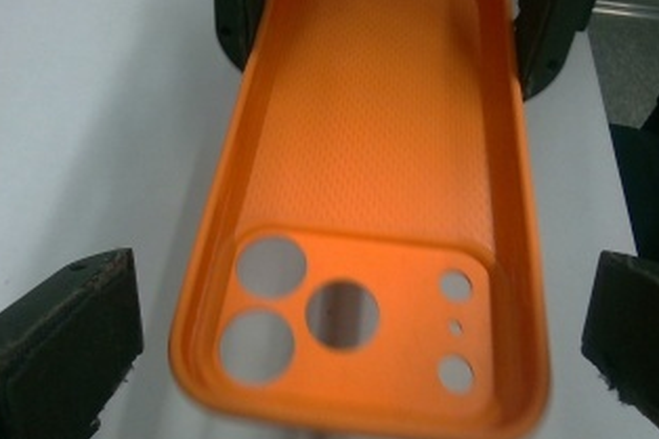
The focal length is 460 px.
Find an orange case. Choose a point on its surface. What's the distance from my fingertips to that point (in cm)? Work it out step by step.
Where the fingertips would meet: pixel (359, 265), depth ≈ 11.4 cm
Orange case: pixel (372, 171), depth ≈ 12.5 cm
Ahead = object depth − fingertip depth = 12.5 − 11.4 = 1.1 cm
Right of the fingertips ≈ 0.4 cm
Down from the fingertips ≈ -2.5 cm
Straight-line distance = √(ahead² + right² + down²) = √(1.1² + 0.4² + (-2.5)²) = 2.8 cm
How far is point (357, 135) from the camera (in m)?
0.130
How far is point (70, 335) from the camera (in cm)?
6.5
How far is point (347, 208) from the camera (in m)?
0.119
